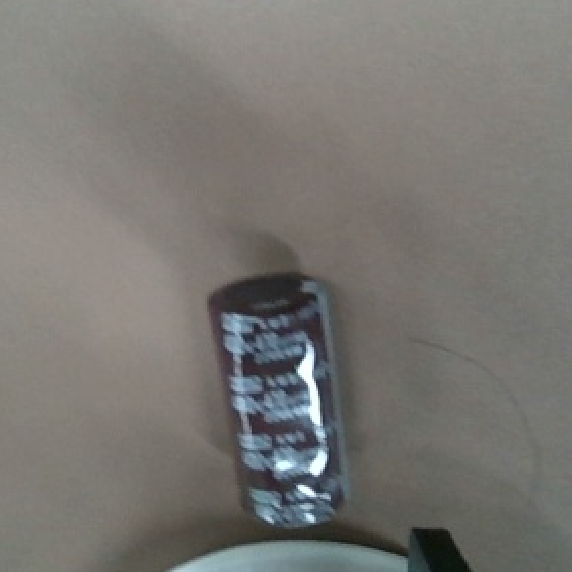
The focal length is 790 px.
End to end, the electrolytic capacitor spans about 0.066m.
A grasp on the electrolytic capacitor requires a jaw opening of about 0.027m.
